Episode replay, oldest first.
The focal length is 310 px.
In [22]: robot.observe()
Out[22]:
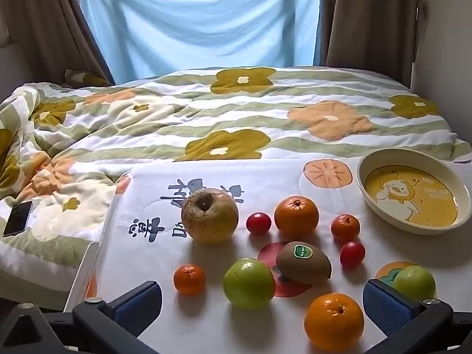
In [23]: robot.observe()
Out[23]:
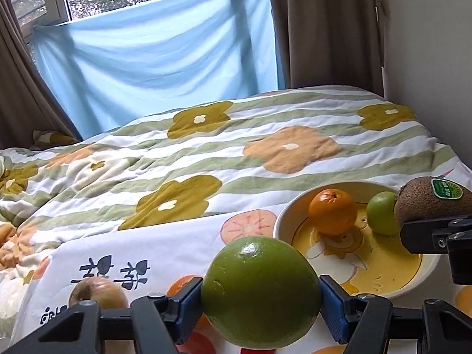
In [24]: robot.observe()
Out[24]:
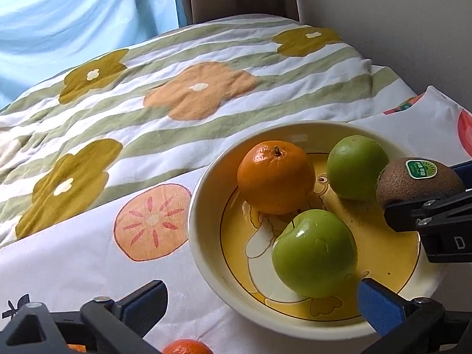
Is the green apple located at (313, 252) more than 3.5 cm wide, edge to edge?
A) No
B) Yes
B
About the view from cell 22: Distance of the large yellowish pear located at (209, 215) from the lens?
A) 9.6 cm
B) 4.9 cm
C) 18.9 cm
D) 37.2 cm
D
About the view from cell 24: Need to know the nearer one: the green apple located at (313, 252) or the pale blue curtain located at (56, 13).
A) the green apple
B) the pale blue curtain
A
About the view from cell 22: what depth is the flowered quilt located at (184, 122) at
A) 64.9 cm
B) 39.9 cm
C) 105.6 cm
C
